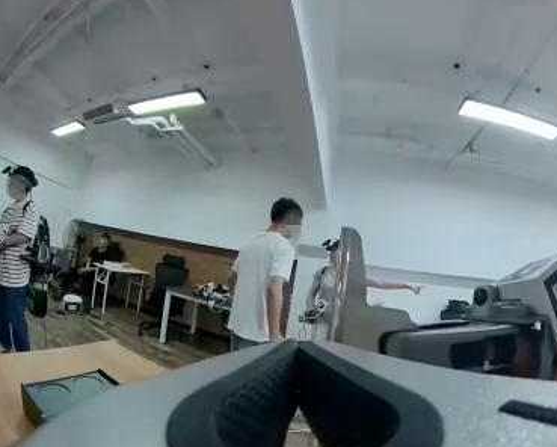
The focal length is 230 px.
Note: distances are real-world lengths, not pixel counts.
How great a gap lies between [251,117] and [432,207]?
286.8cm

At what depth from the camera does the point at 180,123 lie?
2.761m

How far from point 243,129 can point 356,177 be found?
1.837 metres

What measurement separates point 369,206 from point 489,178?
2.038 m

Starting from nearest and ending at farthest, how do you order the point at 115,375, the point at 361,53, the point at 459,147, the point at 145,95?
the point at 115,375 → the point at 361,53 → the point at 459,147 → the point at 145,95

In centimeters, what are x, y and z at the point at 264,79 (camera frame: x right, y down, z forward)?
(-17.2, -168.8, 243.2)

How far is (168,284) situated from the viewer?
305.4cm

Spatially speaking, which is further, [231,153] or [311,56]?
[231,153]

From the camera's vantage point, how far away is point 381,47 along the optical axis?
181.9 cm

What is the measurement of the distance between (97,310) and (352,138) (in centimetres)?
461.5

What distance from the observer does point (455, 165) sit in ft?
9.331

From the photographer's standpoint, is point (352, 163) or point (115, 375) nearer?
point (115, 375)

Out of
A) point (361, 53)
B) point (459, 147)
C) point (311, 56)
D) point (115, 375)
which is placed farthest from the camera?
point (459, 147)

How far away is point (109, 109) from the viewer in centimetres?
254.3

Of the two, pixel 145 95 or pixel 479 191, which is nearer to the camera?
pixel 479 191

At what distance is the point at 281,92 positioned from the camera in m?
1.162

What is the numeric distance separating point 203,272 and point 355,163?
2.875 m

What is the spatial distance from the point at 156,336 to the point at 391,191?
383.7 centimetres

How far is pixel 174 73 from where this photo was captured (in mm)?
2588

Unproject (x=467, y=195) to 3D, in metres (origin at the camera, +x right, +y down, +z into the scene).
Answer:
(2.746, -0.432, 2.728)

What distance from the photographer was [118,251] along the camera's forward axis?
3871 mm

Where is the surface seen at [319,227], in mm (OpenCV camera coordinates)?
(535, 48, 2958)

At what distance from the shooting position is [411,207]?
290.2 centimetres
